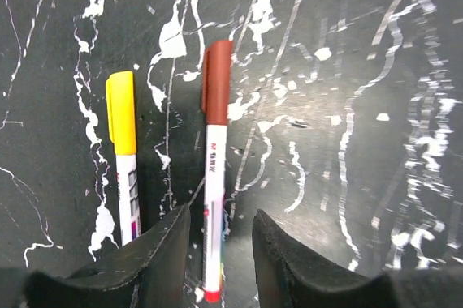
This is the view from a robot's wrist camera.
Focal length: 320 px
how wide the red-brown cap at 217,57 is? 1.4 centimetres
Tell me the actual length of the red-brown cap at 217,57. 4.1 centimetres
